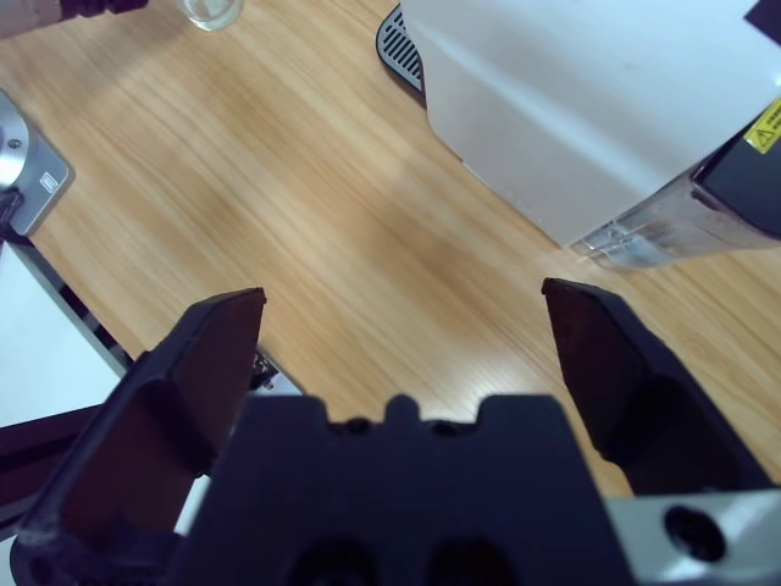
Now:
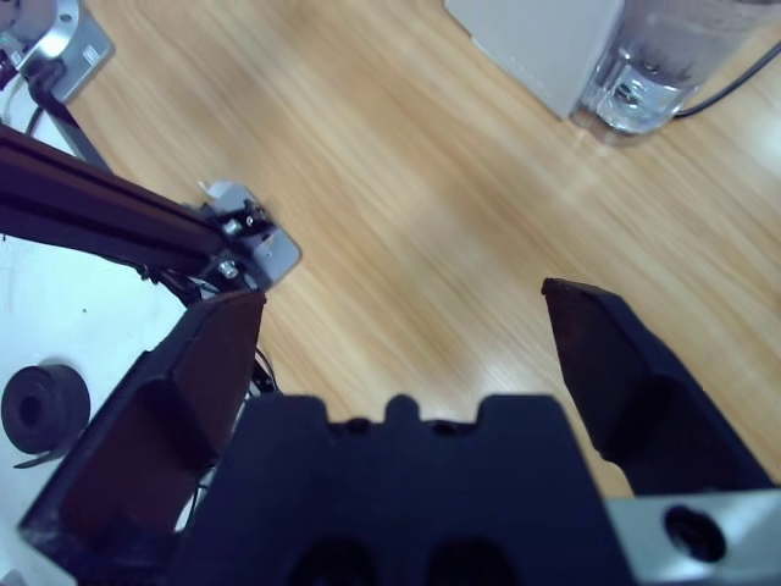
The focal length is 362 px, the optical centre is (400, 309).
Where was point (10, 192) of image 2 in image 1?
[8, 513]
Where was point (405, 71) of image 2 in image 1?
[396, 198]
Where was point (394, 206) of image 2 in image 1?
[398, 342]
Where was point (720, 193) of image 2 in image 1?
[726, 316]
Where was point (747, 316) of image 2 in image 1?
[757, 439]
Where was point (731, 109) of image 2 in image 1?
hidden
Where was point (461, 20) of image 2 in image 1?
[451, 146]
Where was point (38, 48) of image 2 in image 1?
out of view
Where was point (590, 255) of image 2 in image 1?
hidden
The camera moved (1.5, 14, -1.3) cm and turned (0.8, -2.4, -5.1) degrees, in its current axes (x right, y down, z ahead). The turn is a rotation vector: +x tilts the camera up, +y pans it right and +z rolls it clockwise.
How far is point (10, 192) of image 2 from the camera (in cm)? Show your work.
In image 1: (8, 513)
Lens distortion: too large to triangulate
Depth by eye ~ 17.6 cm
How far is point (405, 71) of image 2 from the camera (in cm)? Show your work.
In image 1: (396, 198)
Lens distortion: small
With the camera's turn undone = (396, 198) rotated by (-0.8, 2.4, 5.1) degrees = (421, 204)
Shift in y = 204 - 71 = 133 px
Pixels from centre = 204 - 309 = -105 px
Depth = (focal length * move down - pixels from centre * move ahead) / shift = (362 * 14 - (-105) * (-1.3)) / 133 = (5068 - 136.5) / 133 = 4931.5 / 133 = 37.1 cm
